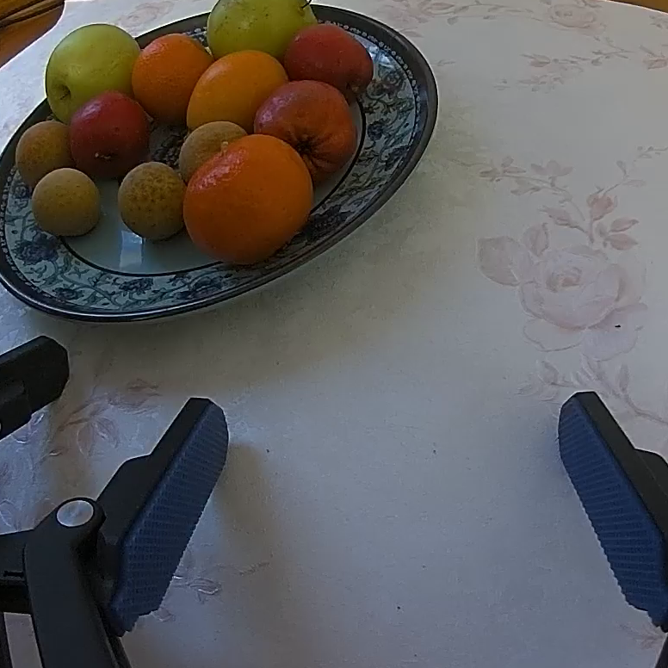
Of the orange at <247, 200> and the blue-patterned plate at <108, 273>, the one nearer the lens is the orange.
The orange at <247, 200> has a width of 3.5 cm.
